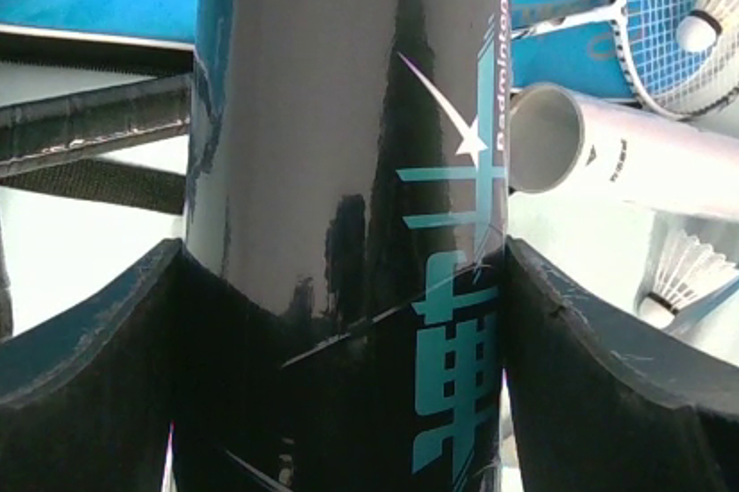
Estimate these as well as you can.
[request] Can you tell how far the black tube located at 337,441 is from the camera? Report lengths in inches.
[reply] 4.4 inches
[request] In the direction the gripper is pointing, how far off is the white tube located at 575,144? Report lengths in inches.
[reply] 7.1 inches
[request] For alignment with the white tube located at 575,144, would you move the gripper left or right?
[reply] right
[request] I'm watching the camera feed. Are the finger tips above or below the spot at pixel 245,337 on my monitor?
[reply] above
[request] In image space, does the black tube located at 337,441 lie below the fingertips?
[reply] yes
